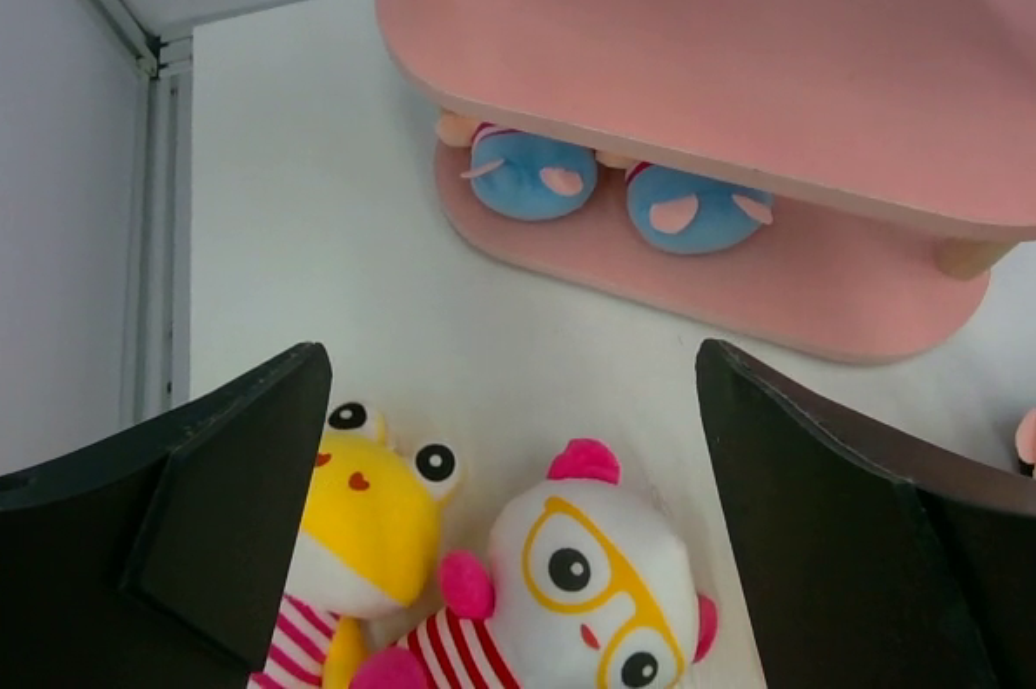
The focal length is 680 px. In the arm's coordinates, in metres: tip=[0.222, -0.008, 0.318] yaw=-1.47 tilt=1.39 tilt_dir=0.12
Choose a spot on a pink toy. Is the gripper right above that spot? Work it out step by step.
Pink toy: pixel (587, 602)
Spot straight below the gripper: (559, 530)
Gap right in the picture ~ 0.013 m
Gap up in the picture ~ -0.034 m
Picture right, in the arm's axes = (cos(yaw), sin(yaw)) = (cos(-1.47), sin(-1.47)) = (0.101, -0.995)
Picture up, in the arm's axes = (-sin(yaw), cos(yaw)) = (0.995, 0.101)
Move = gap right * picture right + gap up * picture up = 0.013 * (0.101, -0.995) + (-0.034) * (0.995, 0.101) = (-0.033, -0.016) m
Goal = tip + move = (0.222, -0.008) + (-0.033, -0.016) = (0.189, -0.024) m
Distance to move = sqrt((-0.033)**2 + (-0.016)**2) = 0.037 m
Lined up (within 0.02 m)? 0.037 >= 0.02, so no
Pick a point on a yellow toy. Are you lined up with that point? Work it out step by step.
Yellow toy: pixel (370, 531)
Spot straight below the gripper: (559, 530)
Gap right in the picture ~ -0.099 m
Gap up in the picture ~ 0.001 m
Picture right, in the arm's axes = (cos(yaw), sin(yaw)) = (cos(-1.47), sin(-1.47)) = (0.101, -0.995)
Picture up, in the arm's axes = (-sin(yaw), cos(yaw)) = (0.995, 0.101)
Move = gap right * picture right + gap up * picture up = -0.099 * (0.101, -0.995) + 0.001 * (0.995, 0.101) = (-0.009, 0.099) m
Goal = tip + move = (0.222, -0.008) + (-0.009, 0.099) = (0.213, 0.091) m
Distance to move = sqrt((-0.009)**2 + 0.099**2) = 0.099 m
Lined up (within 0.02 m)? 0.099 >= 0.02, so no
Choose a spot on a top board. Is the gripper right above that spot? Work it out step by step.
Top board: pixel (854, 66)
Spot straight below the gripper: (559, 530)
Gap right in the picture ~ 0.154 m
Gap up in the picture ~ 0.188 m
Picture right, in the arm's axes = (cos(yaw), sin(yaw)) = (cos(-1.47), sin(-1.47)) = (0.101, -0.995)
Picture up, in the arm's axes = (-sin(yaw), cos(yaw)) = (0.995, 0.101)
Move = gap right * picture right + gap up * picture up = 0.154 * (0.101, -0.995) + 0.188 * (0.995, 0.101) = (0.203, -0.134) m
Goal = tip + move = (0.222, -0.008) + (0.203, -0.134) = (0.425, -0.142) m
Distance to move = sqrt(0.203**2 + (-0.134)**2) = 0.243 m
Lined up (within 0.02 m)? 0.243 >= 0.02, so no
